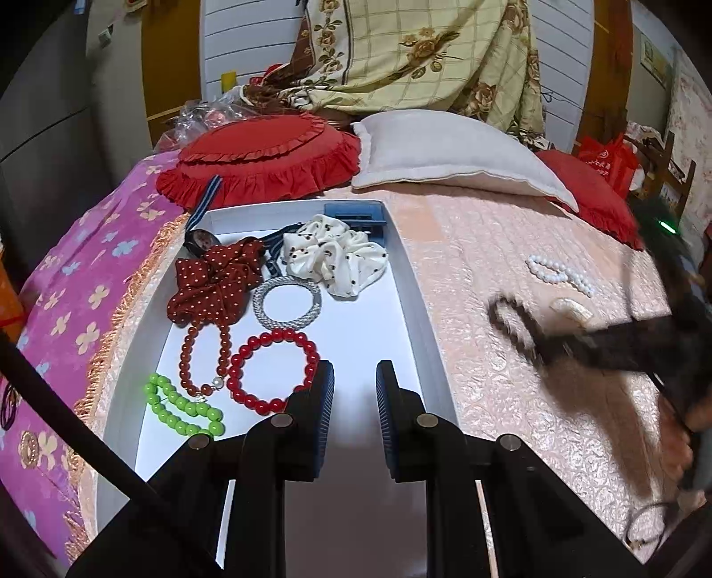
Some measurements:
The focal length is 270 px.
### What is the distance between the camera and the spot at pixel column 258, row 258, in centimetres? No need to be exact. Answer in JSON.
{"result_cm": 23}

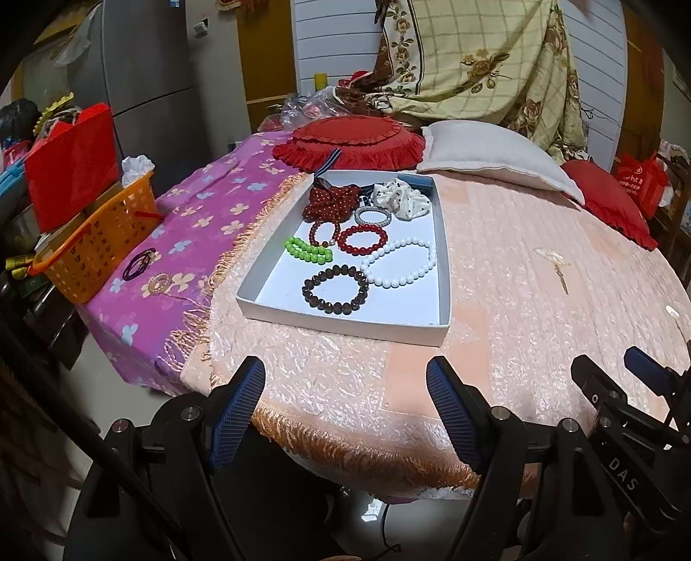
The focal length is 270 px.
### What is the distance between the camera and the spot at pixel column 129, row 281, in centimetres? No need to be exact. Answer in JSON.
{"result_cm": 33}

